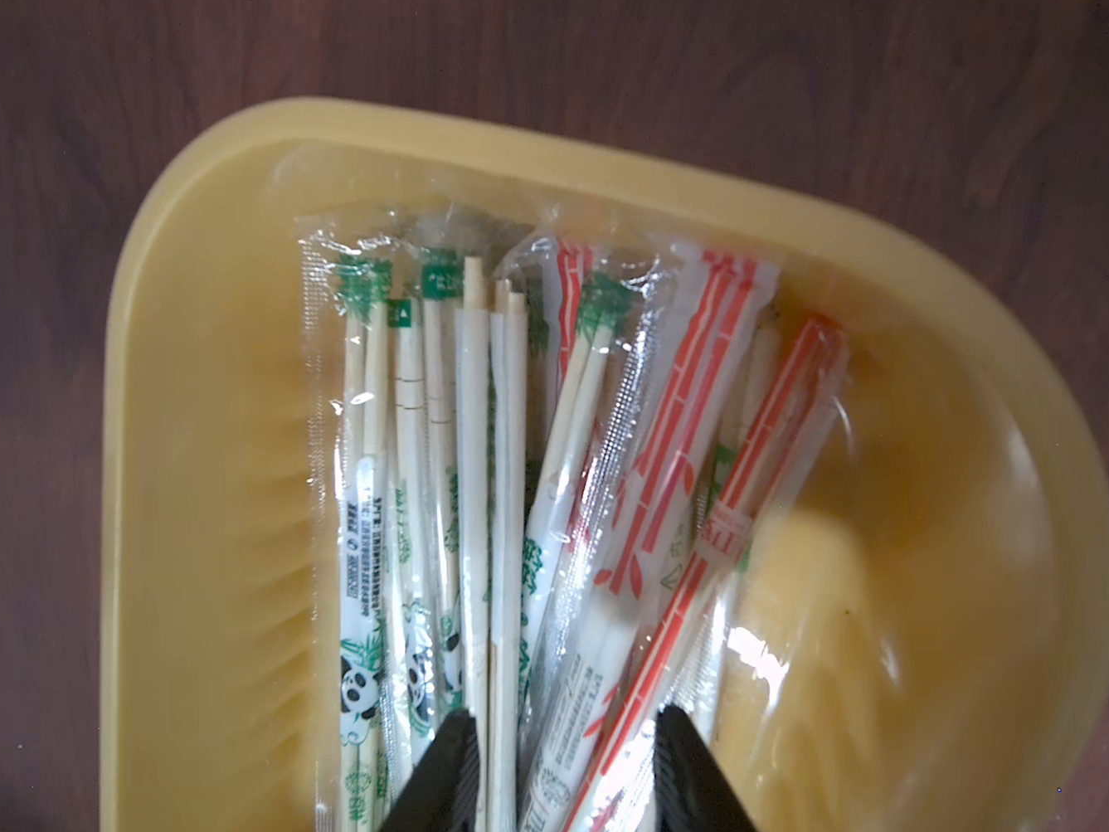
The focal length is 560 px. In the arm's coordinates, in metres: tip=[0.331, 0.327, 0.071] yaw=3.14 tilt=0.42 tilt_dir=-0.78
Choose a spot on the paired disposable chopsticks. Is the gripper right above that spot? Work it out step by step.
Paired disposable chopsticks: at (508, 455)
Where the gripper would land: (622, 655)
Gap right in the picture ~ -0.027 m
Gap up in the picture ~ 0.040 m
Picture right, in the arm's axes = (cos(yaw), sin(yaw)) = (cos(3.14), sin(3.14)) = (-1.000, 0.002)
Picture up, in the arm's axes = (-sin(yaw), cos(yaw)) = (-0.002, -1.000)
Move = gap right * picture right + gap up * picture up = -0.027 * (-1.000, 0.002) + 0.040 * (-0.002, -1.000) = (0.027, -0.040) m
Target = tip + move = (0.331, 0.327) + (0.027, -0.040) = (0.358, 0.287) m
Length of the move = sqrt(0.027**2 + (-0.040)**2) = 0.048 m
Lined up (within 0.02 m)? 0.048 >= 0.02, so no
